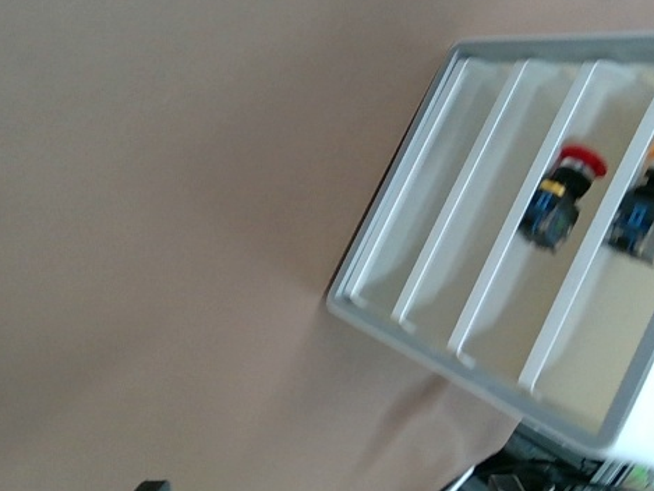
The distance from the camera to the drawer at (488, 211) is 45.0 cm.
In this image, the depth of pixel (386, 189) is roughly 50.7 cm.
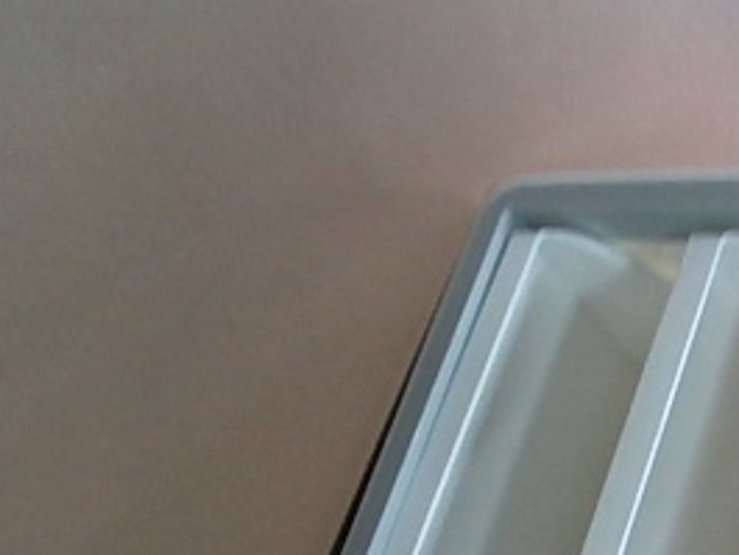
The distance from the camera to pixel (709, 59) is 49.1 cm.
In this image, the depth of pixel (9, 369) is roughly 25.9 cm.
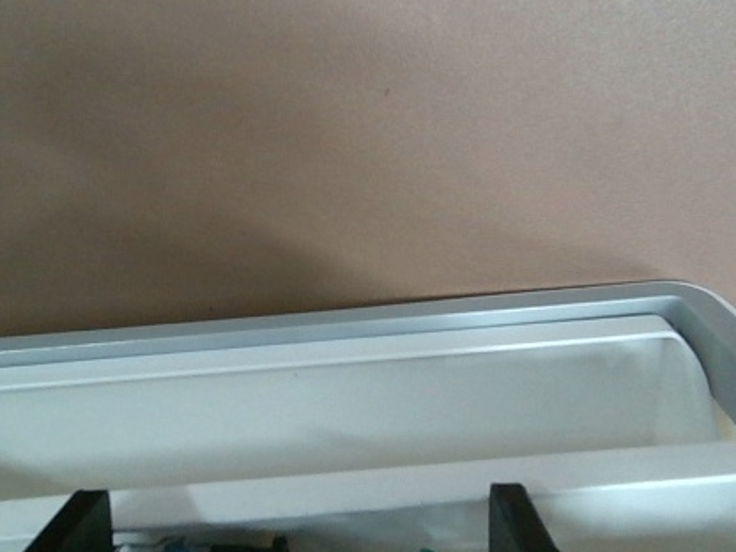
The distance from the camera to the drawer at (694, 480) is 14.8 cm.
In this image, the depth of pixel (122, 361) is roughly 21.3 cm.
